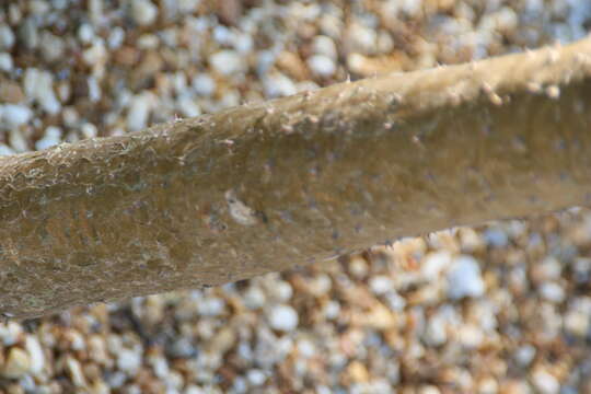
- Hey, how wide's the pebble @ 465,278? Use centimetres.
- Around 1.0 cm, I'd say.
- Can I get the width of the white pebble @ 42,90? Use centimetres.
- I'd say 0.8 cm.
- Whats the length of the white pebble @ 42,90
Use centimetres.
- 1.5 cm.
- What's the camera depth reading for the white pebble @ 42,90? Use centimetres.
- 32.1 cm from the camera.
